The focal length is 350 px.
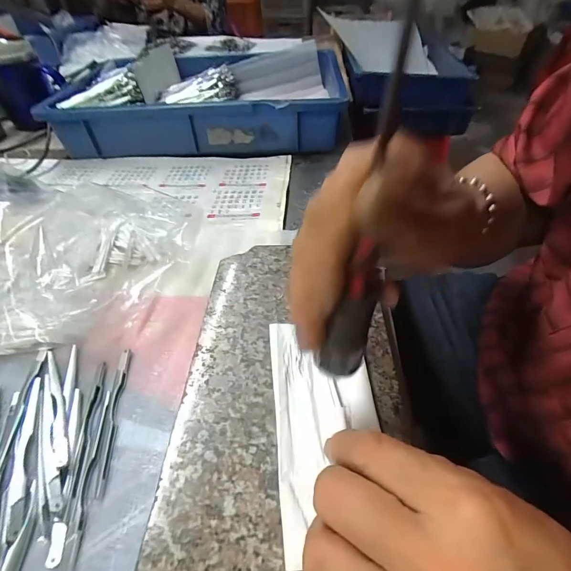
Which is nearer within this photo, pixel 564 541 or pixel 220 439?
pixel 564 541

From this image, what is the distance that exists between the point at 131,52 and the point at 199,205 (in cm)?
91.6

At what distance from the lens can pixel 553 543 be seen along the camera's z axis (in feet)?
0.373

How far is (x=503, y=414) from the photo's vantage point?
0.327 meters

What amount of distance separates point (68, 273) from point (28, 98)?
542 mm

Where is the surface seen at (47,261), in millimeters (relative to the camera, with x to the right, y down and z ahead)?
(-180, -18, 262)

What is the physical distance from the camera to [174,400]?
0.240 metres

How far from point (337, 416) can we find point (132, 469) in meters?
0.130

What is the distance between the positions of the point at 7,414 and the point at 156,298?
0.129 m

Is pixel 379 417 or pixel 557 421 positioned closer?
pixel 379 417

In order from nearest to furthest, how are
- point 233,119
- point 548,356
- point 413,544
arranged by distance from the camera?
point 413,544 → point 548,356 → point 233,119

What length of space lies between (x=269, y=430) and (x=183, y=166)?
0.427m

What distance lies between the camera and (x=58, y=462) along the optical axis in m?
0.205

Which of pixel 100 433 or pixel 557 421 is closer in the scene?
pixel 100 433

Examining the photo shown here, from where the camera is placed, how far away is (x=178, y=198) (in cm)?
44.1

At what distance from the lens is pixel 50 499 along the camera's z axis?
193mm

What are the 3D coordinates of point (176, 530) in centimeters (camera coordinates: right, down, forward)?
(-5.2, 11.6, 16.4)

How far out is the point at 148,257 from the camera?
0.348 metres

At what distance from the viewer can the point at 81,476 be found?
0.672 ft

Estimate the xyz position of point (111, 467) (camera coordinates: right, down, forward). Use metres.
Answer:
(-0.107, 0.112, 0.213)

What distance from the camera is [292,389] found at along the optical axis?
0.690 feet

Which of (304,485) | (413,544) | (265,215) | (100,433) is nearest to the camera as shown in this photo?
(413,544)

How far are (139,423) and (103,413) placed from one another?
0.027m
